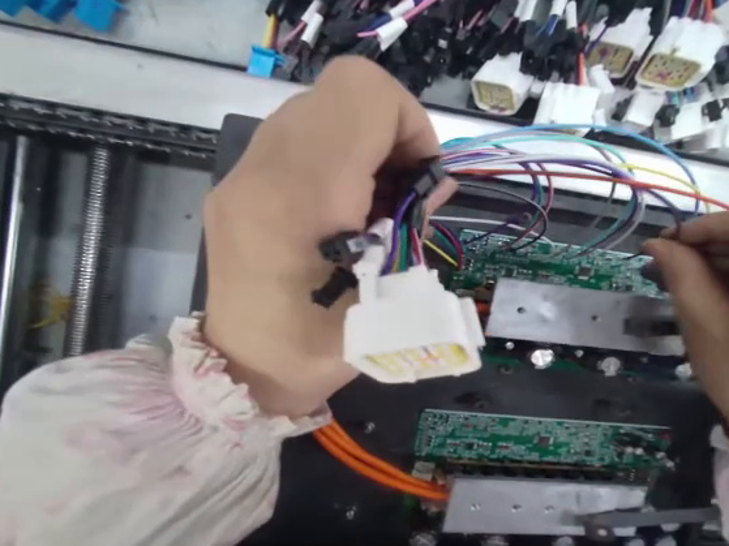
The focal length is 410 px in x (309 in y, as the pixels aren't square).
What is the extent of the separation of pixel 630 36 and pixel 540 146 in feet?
0.382

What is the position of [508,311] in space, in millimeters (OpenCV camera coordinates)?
(70, 25, 188)

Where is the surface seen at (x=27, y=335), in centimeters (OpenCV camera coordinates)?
(-23.9, 6.4, 33.1)

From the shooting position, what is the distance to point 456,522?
18.0cm

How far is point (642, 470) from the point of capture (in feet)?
0.691

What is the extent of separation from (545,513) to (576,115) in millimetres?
275

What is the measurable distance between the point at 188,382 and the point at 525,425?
18.6cm

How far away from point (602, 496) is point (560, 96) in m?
0.279

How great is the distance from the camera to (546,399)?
217mm

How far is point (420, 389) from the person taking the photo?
21.9cm

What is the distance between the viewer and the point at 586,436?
0.214 metres

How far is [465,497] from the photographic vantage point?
182 millimetres

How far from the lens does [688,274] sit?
15.5 cm

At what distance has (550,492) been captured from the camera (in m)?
0.182

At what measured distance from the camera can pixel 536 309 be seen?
0.187 m

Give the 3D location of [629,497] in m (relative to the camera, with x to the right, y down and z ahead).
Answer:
(0.143, 0.161, 0.181)
